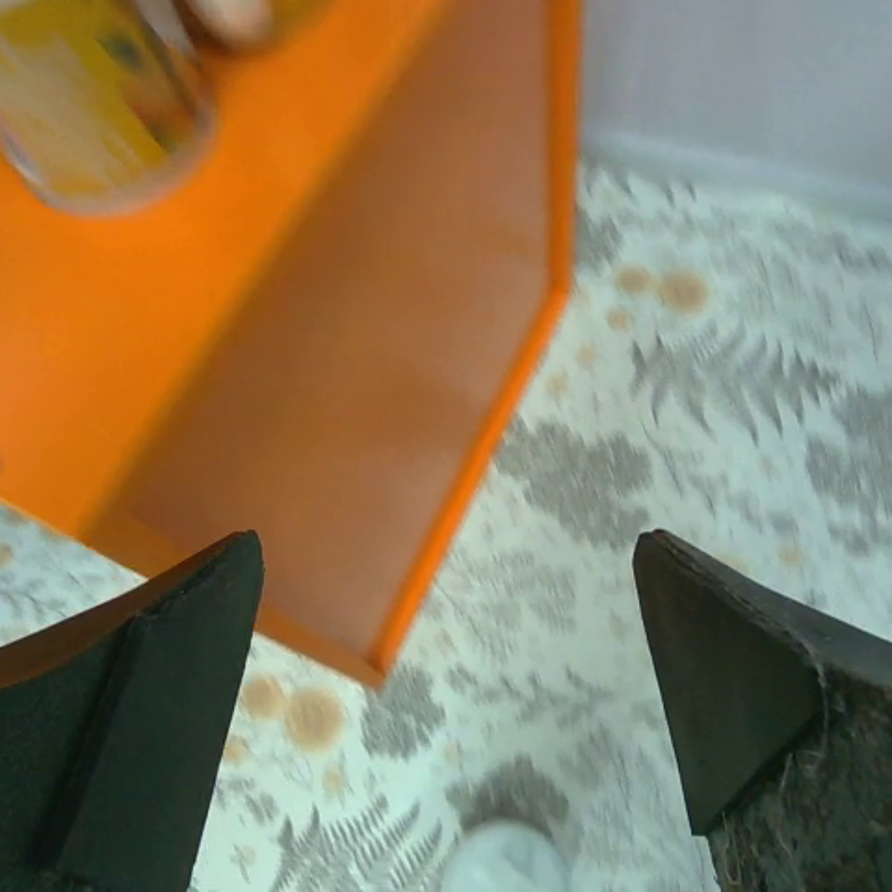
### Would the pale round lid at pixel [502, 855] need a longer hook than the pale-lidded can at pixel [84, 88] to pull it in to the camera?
yes

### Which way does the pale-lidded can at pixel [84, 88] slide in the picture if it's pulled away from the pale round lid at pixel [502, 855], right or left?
left

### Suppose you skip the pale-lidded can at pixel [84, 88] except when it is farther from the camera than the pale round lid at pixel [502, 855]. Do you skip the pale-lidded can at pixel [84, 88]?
yes

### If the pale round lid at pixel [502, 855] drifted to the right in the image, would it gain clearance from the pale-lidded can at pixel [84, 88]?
yes

